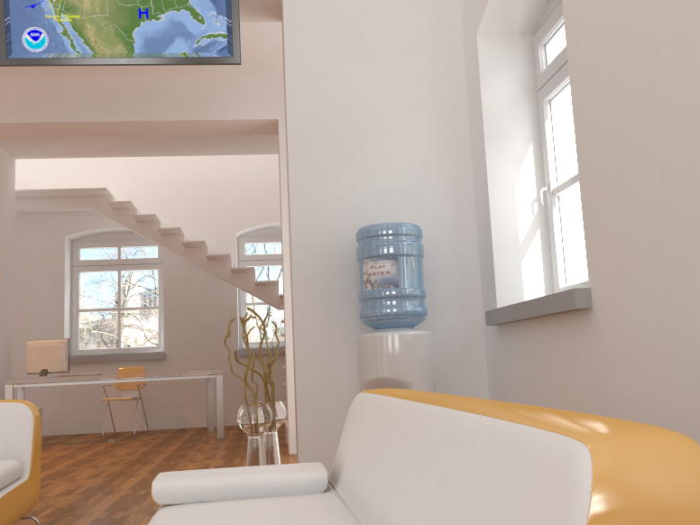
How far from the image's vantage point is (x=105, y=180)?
11.0 m

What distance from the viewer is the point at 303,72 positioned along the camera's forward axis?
4839 millimetres

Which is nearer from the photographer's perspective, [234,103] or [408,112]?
[408,112]

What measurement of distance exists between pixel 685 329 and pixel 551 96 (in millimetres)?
2278

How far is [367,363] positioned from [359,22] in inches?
83.9

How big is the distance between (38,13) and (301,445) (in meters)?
2.91

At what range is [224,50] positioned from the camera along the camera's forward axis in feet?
15.5

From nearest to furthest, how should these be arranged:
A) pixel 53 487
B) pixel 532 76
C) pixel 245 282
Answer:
pixel 532 76 → pixel 53 487 → pixel 245 282

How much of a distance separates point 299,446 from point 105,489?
162 centimetres

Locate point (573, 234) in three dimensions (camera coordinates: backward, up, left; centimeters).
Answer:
(-455, 16, -127)

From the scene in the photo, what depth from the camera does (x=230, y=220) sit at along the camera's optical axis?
1111 centimetres

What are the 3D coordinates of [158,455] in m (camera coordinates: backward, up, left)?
(-7.32, -1.75, 1.74)

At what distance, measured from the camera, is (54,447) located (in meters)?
8.67

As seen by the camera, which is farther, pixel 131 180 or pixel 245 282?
pixel 131 180

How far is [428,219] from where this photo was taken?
4798mm

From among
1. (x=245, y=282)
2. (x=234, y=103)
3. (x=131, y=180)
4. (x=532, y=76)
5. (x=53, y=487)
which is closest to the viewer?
(x=532, y=76)

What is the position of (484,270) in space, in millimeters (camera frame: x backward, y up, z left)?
(-4676, -44, -788)

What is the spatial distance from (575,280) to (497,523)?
3.62 metres

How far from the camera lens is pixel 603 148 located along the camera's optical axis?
2.98 meters

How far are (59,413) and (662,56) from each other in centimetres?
973

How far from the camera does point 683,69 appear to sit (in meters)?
2.39

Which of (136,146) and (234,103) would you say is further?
(136,146)

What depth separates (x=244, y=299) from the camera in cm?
1132
